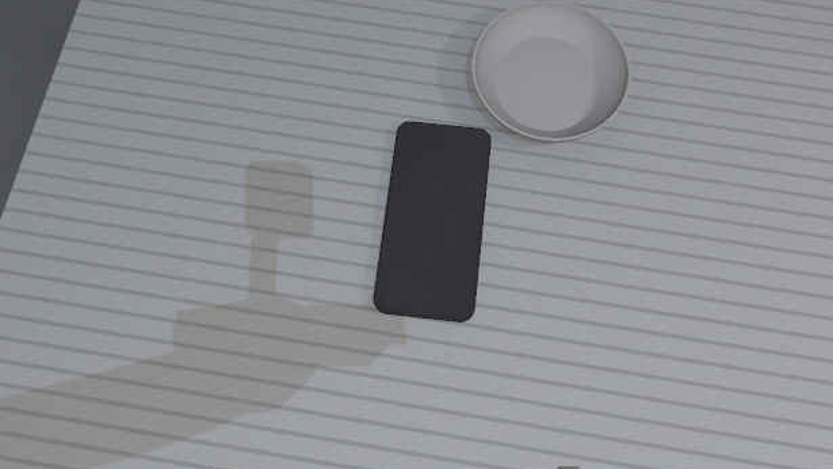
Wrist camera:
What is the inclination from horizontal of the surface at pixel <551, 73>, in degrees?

Approximately 0°

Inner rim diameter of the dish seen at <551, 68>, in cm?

Approximately 11.7 cm

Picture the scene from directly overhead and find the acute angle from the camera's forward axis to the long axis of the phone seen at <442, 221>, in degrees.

Approximately 10°

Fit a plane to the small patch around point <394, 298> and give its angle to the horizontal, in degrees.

Approximately 0°

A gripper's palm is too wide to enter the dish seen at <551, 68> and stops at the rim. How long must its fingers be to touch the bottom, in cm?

Approximately 2.0 cm

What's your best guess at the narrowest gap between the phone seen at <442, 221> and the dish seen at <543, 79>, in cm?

Approximately 1.1 cm

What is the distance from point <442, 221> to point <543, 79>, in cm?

Approximately 14.6 cm

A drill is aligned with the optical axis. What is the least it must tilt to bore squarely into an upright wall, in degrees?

Approximately 71°

